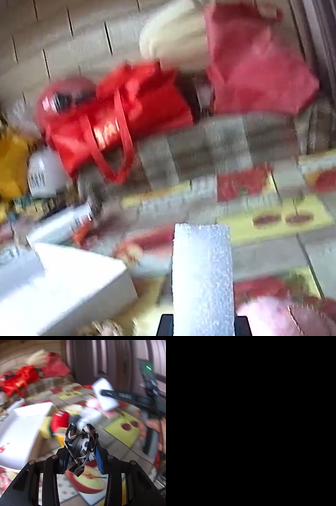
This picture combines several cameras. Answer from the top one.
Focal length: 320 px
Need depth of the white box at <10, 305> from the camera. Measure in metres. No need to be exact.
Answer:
0.38 metres, roughly.
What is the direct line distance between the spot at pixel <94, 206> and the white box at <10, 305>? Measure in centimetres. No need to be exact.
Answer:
Roughly 26 centimetres in a straight line.
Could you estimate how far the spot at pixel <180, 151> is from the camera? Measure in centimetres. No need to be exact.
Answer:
It's about 82 centimetres away.
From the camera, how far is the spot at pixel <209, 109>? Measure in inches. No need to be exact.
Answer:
The camera is 37 inches from the spot at pixel <209, 109>.
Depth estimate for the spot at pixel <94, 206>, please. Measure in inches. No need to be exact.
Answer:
Estimated at 24 inches.
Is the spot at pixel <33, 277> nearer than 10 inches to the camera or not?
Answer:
no
